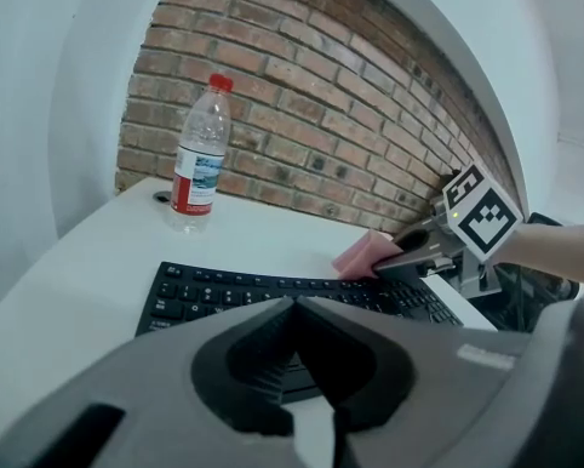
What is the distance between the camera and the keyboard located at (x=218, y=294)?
The z-distance from the camera to the keyboard located at (x=218, y=294) is 0.161 m.
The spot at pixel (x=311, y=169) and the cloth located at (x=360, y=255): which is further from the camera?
In this photo, of the spot at pixel (x=311, y=169) and the cloth located at (x=360, y=255), the more distant one is the spot at pixel (x=311, y=169).
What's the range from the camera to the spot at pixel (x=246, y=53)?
The camera is separated from the spot at pixel (x=246, y=53) by 0.285 m.
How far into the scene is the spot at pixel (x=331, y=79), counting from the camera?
The range from the camera to the spot at pixel (x=331, y=79) is 0.357 m.
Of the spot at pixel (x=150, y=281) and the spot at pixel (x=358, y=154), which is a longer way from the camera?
Measured from the camera, the farther of the spot at pixel (x=150, y=281) and the spot at pixel (x=358, y=154) is the spot at pixel (x=358, y=154).
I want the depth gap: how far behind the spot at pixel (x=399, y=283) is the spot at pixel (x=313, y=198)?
Relative to the spot at pixel (x=399, y=283), the spot at pixel (x=313, y=198) is further back by 0.225 m.
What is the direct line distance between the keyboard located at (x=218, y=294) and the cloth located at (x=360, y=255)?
The segment joining the keyboard located at (x=218, y=294) and the cloth located at (x=360, y=255) has a length of 0.189 m.
